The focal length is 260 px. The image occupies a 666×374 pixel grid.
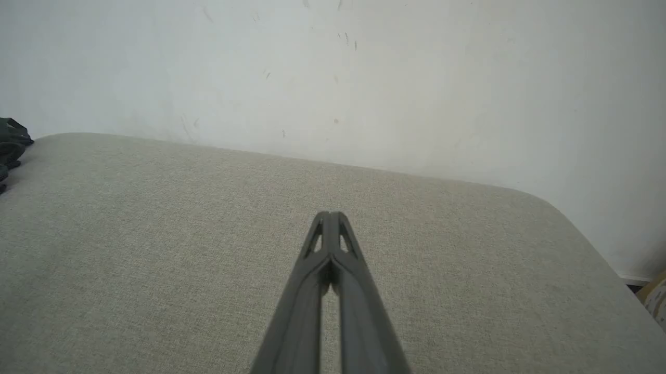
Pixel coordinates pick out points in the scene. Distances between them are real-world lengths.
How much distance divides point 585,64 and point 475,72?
6.96 inches

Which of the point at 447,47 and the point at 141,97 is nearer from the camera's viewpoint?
the point at 447,47

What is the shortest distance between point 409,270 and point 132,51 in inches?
28.15

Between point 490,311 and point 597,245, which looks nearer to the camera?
point 490,311

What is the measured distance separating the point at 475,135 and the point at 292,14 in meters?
0.42

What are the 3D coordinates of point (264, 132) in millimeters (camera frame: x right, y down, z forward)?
(-158, -127, 615)

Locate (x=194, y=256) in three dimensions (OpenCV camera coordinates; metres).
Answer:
(-0.141, 0.074, 0.268)

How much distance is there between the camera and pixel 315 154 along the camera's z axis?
620mm

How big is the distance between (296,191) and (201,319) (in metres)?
0.20

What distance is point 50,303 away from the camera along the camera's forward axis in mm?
221

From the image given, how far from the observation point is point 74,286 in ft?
0.77

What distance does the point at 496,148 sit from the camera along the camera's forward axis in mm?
527

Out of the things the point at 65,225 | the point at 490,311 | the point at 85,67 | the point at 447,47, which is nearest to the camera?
the point at 490,311

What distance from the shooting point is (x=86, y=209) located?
31.7cm

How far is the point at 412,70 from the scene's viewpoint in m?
0.48

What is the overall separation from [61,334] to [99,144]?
420 millimetres

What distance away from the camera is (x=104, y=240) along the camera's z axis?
278 mm

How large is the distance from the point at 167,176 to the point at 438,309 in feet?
1.32

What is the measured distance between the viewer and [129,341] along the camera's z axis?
8.06 inches

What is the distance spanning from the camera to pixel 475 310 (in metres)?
0.24

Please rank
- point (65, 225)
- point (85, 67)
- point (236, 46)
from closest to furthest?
point (65, 225), point (236, 46), point (85, 67)

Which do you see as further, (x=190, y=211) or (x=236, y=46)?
(x=236, y=46)

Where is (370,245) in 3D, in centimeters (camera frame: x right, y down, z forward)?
(4.6, 7.0, 30.0)
